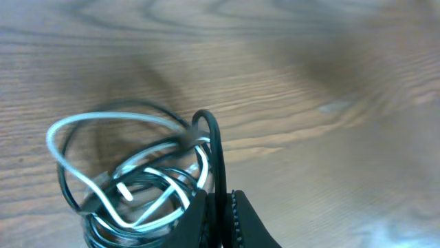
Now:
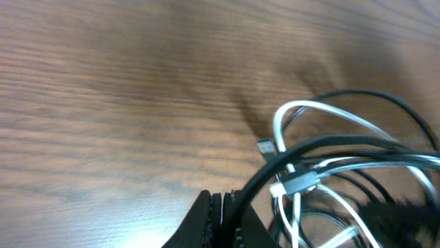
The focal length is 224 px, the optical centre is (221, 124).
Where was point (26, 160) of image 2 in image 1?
[30, 190]
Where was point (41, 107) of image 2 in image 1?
[33, 148]
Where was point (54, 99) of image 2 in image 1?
[42, 139]
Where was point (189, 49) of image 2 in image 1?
[140, 77]
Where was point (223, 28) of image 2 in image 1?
[163, 55]
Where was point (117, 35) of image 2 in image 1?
[80, 80]
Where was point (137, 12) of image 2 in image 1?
[93, 59]
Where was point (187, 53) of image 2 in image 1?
[139, 81]
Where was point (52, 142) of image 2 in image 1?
[48, 172]
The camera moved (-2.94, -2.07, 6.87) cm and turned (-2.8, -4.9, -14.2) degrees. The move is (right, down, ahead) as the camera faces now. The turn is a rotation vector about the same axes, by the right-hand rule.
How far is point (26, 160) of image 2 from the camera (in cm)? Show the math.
In image 1: (30, 190)
Lens distortion: small
Corrected for the turn = (30, 190) rotated by (2.8, 4.9, 14.2) degrees = (54, 132)
Shift in x = 54 - 26 = 28 px
Pixels from centre = 54 - 221 = -167 px
Depth = (focal length * move right - pixels from centre * move ahead) / shift = (224 * (-2.94) - (-167) * 6.87) / 28 = (-658.56 - (-1147.29)) / 28 = 488.73 / 28 = 17.5 cm
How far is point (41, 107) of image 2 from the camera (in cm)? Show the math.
In image 1: (33, 148)
Lens distortion: small
Corrected for the turn = (33, 148) rotated by (2.8, 4.9, 14.2) degrees = (64, 94)
Shift in x = 64 - 41 = 23 px
Pixels from centre = 64 - 221 = -157 px
Depth = (focal length * move right - pixels from centre * move ahead) / shift = (224 * (-2.94) - (-157) * 6.87) / 23 = (-658.56 - (-1078.59)) / 23 = 420.03 / 23 = 18.3 cm
